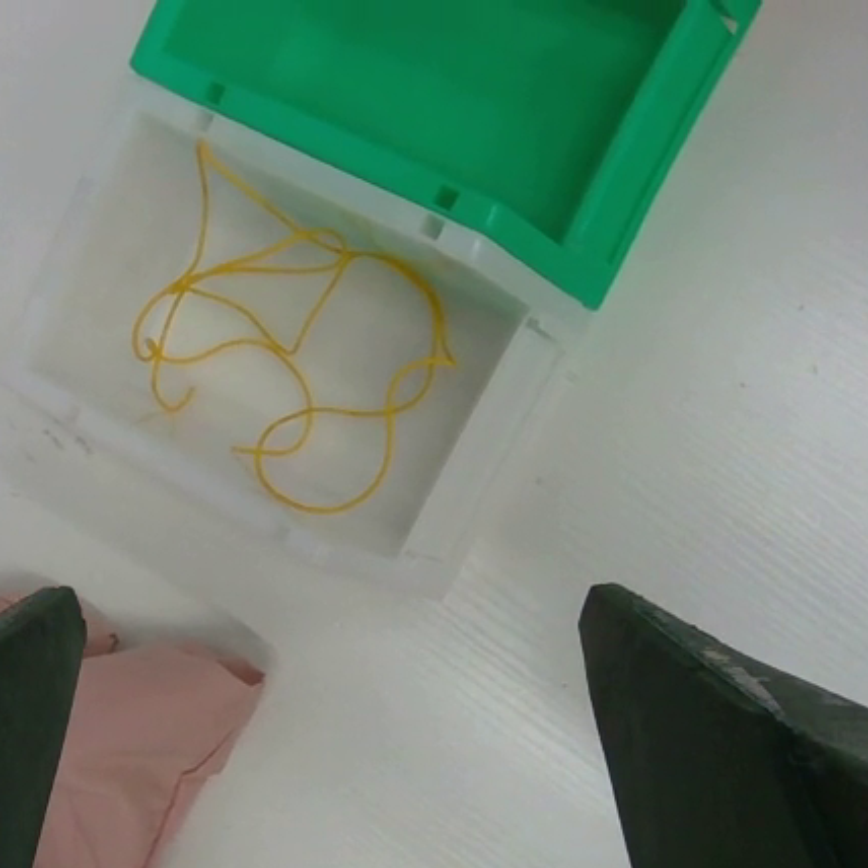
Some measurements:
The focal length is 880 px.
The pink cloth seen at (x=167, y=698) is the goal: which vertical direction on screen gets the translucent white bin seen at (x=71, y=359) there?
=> down
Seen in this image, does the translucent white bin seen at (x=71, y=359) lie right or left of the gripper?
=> left
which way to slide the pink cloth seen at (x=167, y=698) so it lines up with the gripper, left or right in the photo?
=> right
